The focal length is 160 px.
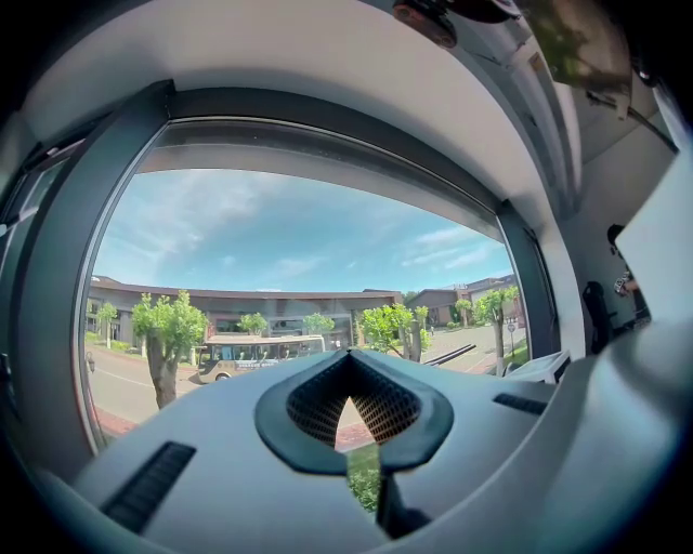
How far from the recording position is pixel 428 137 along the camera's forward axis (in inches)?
17.02

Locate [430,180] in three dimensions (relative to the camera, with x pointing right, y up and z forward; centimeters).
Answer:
(34.6, 38.2, 56.6)

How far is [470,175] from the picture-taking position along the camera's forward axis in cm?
58.1

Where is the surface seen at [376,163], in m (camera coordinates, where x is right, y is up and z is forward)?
(0.107, 0.382, 0.497)

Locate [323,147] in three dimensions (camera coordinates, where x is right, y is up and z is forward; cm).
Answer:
(-6.7, 38.9, 42.6)

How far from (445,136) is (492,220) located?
702 millimetres

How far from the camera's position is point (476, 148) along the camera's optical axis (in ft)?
1.419

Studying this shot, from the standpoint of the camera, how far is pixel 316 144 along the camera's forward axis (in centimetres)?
41.4

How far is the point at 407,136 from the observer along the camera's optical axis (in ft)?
1.433

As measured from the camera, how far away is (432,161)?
51.0cm

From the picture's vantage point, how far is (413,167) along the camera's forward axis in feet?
1.681

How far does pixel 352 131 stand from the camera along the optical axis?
39.4cm

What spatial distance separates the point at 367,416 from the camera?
0.274ft

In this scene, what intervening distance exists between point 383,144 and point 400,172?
130 millimetres
